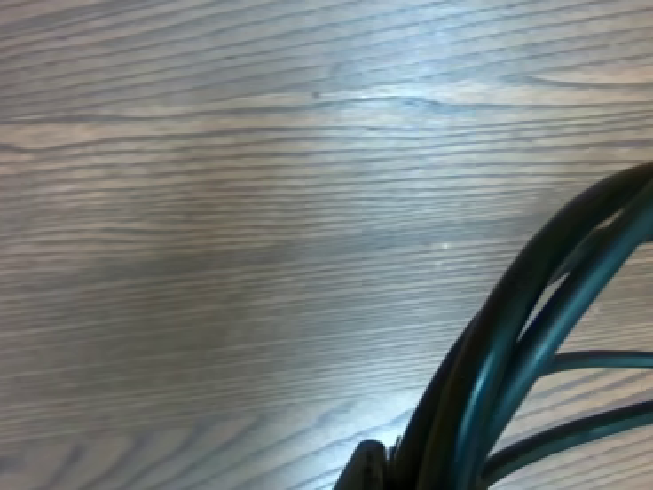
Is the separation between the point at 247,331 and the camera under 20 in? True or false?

True.

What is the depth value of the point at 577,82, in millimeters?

Around 294 mm.

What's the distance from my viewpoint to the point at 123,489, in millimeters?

Around 323 mm.

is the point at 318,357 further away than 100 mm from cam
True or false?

True.

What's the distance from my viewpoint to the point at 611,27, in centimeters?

I'd say 29.0 cm.

